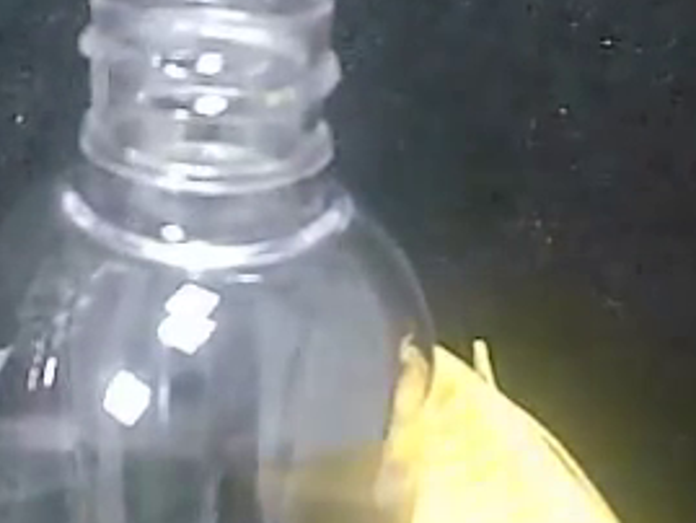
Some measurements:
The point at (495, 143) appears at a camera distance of 0.174 m.
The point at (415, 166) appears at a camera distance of 0.172 m.
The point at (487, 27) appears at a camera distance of 0.174 m.
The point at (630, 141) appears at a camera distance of 0.178 m.
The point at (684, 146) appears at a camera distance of 0.179 m.
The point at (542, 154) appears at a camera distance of 0.175 m.
